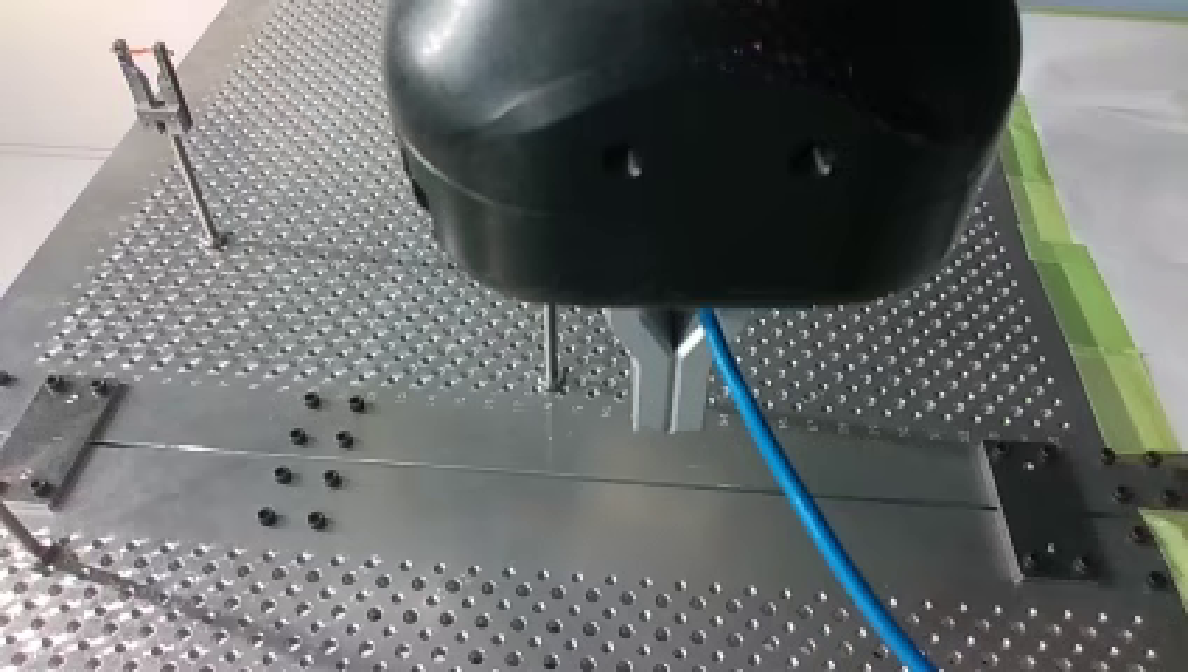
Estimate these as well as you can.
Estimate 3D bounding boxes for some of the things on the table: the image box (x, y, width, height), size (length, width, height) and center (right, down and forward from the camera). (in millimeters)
- metal post: [544, 302, 16, 90], [17, 10, 60], [-28, 11, 571] mm

